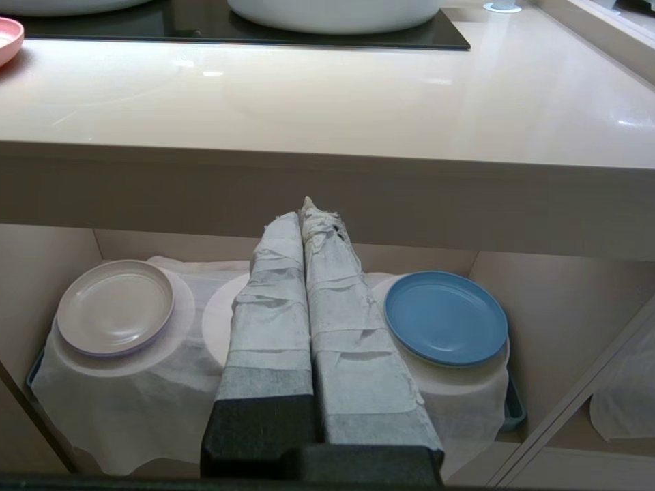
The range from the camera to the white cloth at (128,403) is 674 mm.
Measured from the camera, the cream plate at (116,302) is 759 mm away.
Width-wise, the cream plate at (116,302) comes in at 188 mm.
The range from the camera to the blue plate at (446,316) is 740 mm.
